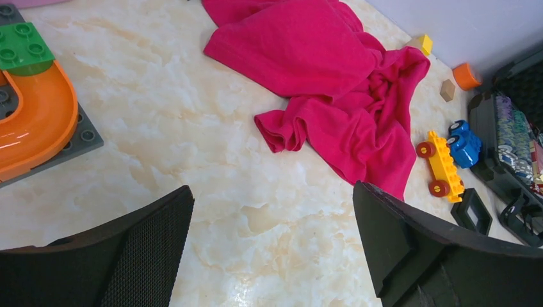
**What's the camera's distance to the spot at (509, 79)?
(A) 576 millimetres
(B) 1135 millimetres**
A

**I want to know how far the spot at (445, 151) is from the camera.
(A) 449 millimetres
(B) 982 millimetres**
A

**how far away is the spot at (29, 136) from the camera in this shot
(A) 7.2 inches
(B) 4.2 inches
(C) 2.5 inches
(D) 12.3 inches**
A

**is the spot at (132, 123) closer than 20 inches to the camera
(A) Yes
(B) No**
A

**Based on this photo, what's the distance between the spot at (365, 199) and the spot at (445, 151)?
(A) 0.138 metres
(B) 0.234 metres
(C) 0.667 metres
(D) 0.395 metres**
D

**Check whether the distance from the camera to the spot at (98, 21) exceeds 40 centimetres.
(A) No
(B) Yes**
A

